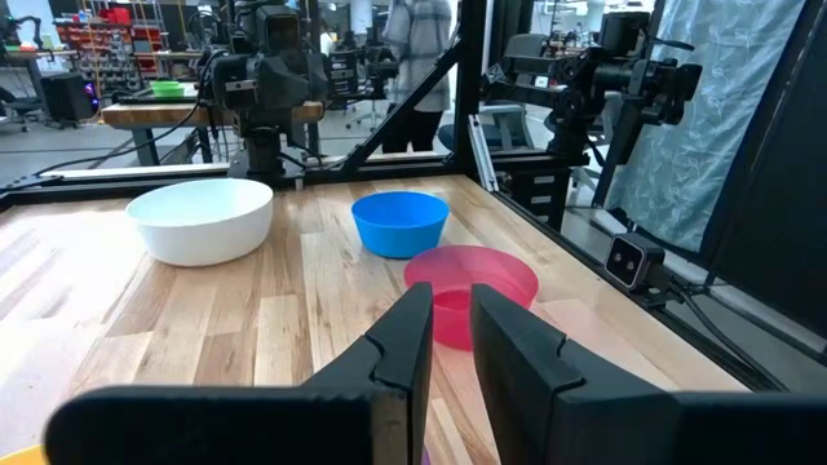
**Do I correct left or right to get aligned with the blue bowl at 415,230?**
left

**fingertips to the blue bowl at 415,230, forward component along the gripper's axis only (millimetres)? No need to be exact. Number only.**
346

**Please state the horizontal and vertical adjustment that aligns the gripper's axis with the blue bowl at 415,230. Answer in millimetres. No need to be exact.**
13 to the left, then 97 down

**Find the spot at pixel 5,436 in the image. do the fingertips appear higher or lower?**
higher

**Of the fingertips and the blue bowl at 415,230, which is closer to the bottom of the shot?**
the fingertips

